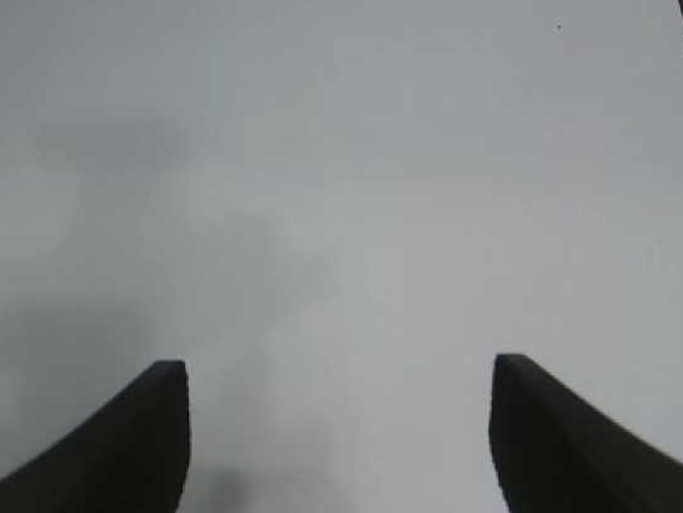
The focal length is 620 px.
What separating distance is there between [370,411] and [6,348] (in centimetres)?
19.6

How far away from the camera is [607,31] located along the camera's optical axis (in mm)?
462

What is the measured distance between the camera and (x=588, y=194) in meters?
0.397

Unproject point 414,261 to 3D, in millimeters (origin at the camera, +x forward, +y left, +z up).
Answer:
(369, -43, -3)

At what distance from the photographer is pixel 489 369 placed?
343 millimetres

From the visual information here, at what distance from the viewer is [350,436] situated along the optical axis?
0.323m

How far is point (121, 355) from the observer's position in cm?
33.3

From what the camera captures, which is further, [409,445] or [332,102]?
[332,102]

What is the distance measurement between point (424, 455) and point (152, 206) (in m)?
0.211

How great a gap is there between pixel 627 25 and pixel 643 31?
12mm

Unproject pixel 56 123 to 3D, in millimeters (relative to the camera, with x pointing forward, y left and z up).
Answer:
(397, 184, 86)

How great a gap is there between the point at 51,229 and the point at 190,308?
0.099 metres

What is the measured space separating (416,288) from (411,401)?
2.56 inches

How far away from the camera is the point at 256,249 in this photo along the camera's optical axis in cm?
36.6

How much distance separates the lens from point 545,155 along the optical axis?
0.408m

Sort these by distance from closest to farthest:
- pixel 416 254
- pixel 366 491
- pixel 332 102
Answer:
pixel 366 491 → pixel 416 254 → pixel 332 102

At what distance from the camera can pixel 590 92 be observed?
435 mm

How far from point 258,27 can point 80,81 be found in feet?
0.425

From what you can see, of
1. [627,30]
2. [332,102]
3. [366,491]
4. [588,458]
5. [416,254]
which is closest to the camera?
[588,458]

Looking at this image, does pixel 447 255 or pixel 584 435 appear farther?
pixel 447 255

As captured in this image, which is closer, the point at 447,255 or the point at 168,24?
the point at 447,255

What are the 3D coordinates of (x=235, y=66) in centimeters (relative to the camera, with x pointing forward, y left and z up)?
(42.7, 7.4, 13.2)

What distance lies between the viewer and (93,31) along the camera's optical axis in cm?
43.4
